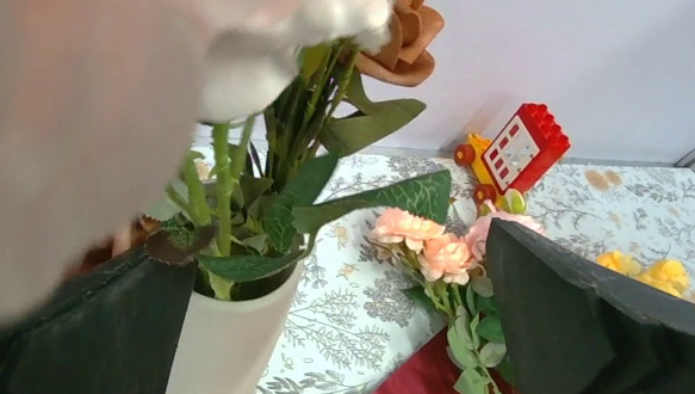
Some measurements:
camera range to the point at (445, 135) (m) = 0.66
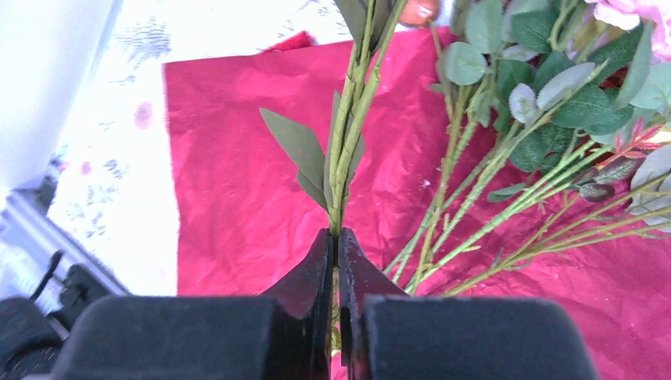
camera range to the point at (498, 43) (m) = 0.28
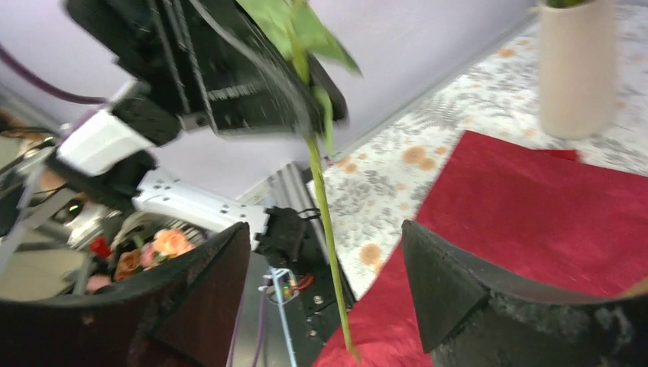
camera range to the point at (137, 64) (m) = 0.26
